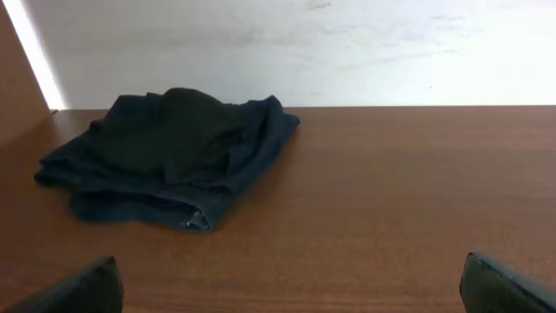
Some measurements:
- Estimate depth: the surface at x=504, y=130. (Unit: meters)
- Around 0.498 m
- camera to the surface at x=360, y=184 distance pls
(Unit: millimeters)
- Around 416 mm
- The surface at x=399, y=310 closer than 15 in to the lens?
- Yes
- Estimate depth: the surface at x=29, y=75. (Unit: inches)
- Around 25.4 in
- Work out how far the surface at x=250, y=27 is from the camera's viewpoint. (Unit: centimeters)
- Around 57.5 cm
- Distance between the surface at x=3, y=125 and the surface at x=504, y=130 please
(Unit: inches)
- Around 31.4 in
